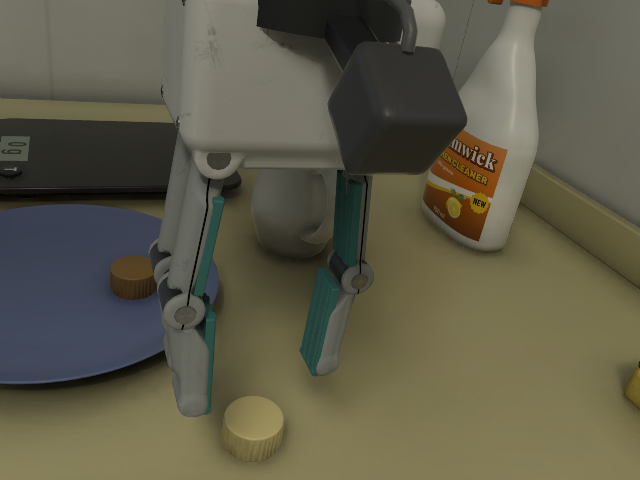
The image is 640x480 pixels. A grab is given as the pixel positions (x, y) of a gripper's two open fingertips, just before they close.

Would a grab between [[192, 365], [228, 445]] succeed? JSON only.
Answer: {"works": false, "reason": "finger_hits_object"}

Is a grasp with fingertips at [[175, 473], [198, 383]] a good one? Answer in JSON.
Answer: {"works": false, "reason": "misses"}

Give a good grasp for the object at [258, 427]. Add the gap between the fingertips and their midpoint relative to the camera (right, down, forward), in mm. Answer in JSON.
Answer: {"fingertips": [[201, 428], [302, 439]], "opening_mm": 53, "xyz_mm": [-35, 101, 309]}

